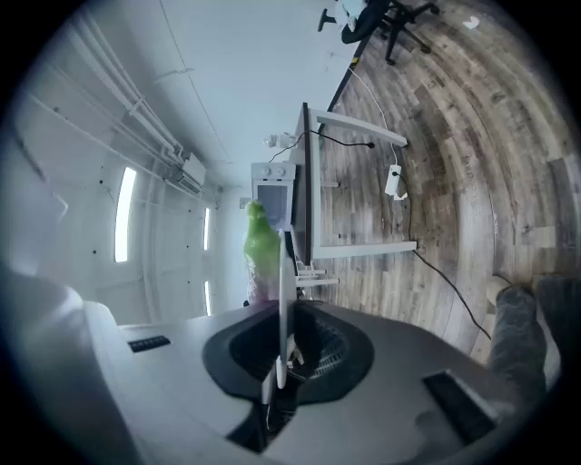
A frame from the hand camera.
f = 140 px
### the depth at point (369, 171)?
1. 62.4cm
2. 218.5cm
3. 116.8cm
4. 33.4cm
3

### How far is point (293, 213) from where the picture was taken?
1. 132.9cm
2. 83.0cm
2

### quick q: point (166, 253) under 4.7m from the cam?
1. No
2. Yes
2

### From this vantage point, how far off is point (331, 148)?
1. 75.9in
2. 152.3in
1

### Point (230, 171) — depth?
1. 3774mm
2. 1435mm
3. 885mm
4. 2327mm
1

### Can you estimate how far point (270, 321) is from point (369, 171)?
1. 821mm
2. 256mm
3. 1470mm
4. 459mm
3

